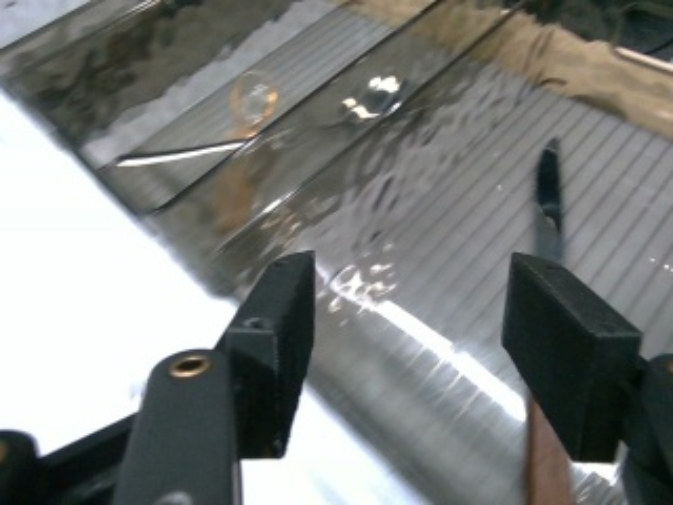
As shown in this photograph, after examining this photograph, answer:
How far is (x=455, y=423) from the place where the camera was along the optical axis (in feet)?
0.63

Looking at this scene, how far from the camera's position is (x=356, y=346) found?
22.0 centimetres

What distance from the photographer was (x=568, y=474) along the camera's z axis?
0.572 feet

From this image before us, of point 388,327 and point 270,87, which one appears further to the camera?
point 270,87

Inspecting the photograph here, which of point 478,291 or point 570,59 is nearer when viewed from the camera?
point 478,291

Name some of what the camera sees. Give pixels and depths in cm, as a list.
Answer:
- dark blade (547, 200): 24.4 cm

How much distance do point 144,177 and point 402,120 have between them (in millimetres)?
188

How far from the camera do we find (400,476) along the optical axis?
0.611 ft

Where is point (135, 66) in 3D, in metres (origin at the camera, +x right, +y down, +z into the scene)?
(-0.139, -0.129, 0.326)

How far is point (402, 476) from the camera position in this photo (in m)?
0.19

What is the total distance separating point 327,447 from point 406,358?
53mm

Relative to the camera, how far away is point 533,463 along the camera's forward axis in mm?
179

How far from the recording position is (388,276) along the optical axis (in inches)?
9.31

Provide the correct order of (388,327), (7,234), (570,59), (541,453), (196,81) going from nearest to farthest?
(541,453), (388,327), (570,59), (7,234), (196,81)

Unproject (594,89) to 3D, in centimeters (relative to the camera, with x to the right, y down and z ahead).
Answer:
(16.3, -10.3, 27.7)

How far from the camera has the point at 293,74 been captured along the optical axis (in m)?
0.34

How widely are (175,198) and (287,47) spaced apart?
229 millimetres

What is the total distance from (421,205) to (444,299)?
0.197 feet
